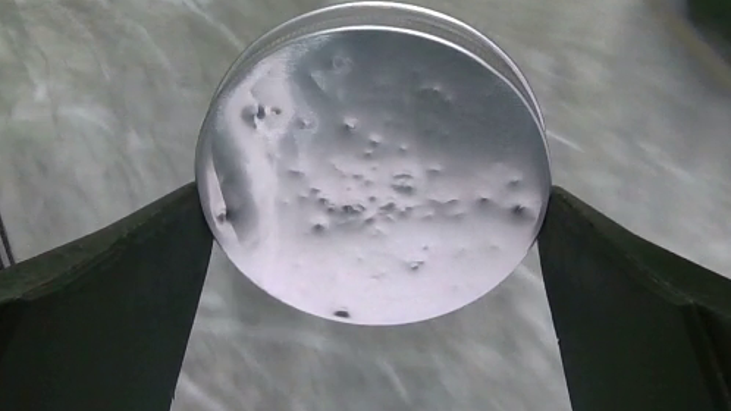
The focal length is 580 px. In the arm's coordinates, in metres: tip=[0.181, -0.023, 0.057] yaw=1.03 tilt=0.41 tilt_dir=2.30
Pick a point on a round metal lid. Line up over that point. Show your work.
Round metal lid: pixel (373, 173)
Going straight down, the gripper lands at: (372, 197)
Gap right in the picture ≈ -0.001 m
Gap up in the picture ≈ 0.015 m
Picture right, in the arm's axes = (cos(yaw), sin(yaw)) = (cos(1.03), sin(1.03)) = (0.515, 0.857)
Picture up, in the arm's axes = (-sin(yaw), cos(yaw)) = (-0.857, 0.515)
Move = gap right × picture right + gap up × picture up = -0.001 × (0.515, 0.857) + 0.015 × (-0.857, 0.515) = (-0.013, 0.007) m
Goal = tip + move = (0.181, -0.023) + (-0.013, 0.007) = (0.168, -0.016) m
Length of the move = √((-0.013)² + 0.007²) = 0.015 m
Lined up before the move (within 0.02 m)? 0.015 < 0.02, so yes
